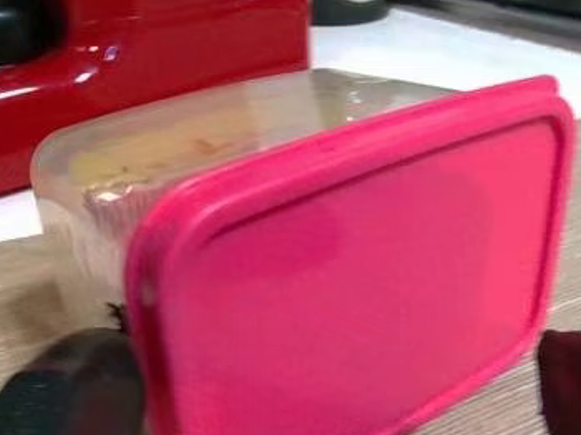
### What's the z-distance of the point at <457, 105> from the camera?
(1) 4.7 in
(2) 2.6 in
(1) 4.7 in

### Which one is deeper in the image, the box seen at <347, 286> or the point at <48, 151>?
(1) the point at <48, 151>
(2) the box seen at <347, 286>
(1) the point at <48, 151>

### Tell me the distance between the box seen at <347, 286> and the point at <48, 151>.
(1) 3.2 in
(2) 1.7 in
(1) 3.2 in

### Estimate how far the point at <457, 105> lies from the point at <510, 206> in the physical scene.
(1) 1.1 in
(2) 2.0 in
(1) 1.1 in

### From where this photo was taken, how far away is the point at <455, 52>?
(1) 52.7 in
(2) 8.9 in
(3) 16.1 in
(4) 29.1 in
(3) 16.1 in

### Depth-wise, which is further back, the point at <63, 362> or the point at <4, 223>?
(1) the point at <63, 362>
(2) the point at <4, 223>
(2) the point at <4, 223>

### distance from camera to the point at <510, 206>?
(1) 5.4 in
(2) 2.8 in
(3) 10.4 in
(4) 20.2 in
(1) 5.4 in

